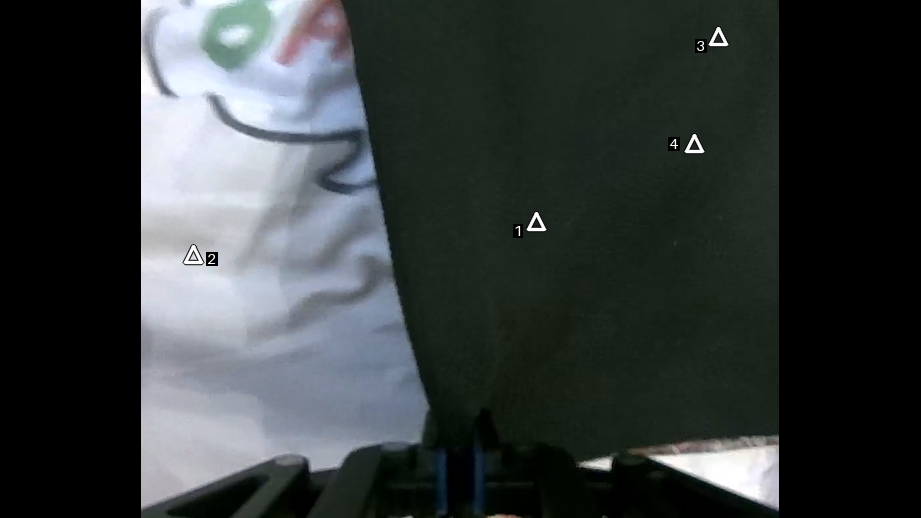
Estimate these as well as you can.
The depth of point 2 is 17.5 cm.
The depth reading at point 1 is 19.5 cm.
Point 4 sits 20.9 cm from the camera.
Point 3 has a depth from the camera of 21.4 cm.
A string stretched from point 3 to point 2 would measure 27.1 cm.
